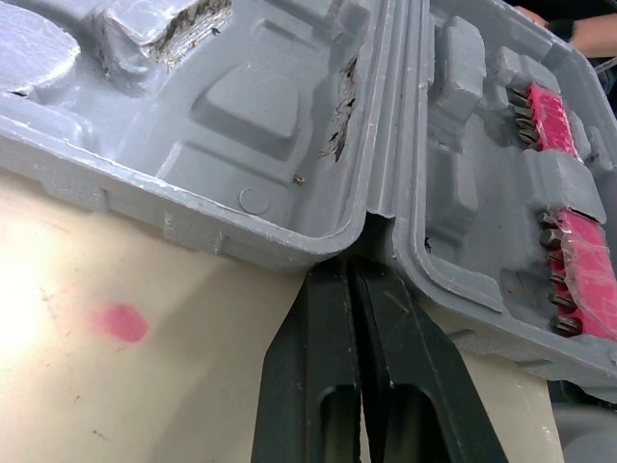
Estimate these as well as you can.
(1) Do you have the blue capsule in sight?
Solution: No.
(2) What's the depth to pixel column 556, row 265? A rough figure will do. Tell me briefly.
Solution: Close to 12 cm.
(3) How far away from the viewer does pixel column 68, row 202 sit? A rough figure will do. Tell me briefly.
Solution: 8 cm, roughly.
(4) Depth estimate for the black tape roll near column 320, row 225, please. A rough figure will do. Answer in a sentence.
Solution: I don't see a black tape roll.
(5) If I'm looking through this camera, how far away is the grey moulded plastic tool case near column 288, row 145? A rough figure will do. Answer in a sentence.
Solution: The camera is 11 cm from the grey moulded plastic tool case near column 288, row 145.
